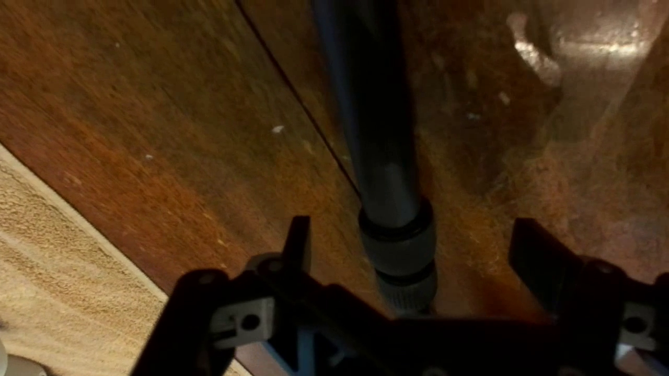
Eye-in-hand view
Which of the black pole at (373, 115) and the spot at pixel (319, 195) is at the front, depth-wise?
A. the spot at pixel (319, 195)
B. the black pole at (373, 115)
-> B
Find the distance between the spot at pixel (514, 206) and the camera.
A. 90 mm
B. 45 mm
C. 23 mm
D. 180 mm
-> D
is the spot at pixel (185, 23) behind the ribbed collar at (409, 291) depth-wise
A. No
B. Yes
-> A
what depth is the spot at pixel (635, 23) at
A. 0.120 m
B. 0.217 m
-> A
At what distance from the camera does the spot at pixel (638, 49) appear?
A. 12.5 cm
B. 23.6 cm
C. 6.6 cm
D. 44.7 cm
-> A
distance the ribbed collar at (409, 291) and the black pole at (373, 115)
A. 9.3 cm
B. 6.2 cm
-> A
